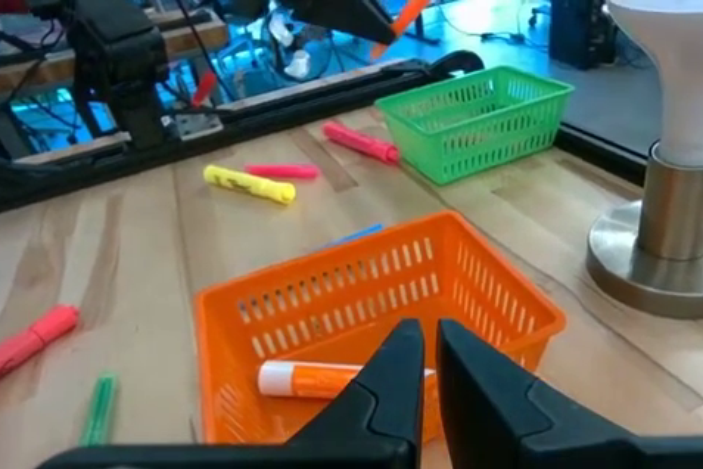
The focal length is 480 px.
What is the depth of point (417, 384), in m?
0.075
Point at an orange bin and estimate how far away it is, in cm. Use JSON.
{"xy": [363, 301], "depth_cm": 28.5}
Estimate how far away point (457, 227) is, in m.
0.274
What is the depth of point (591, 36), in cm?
300.4
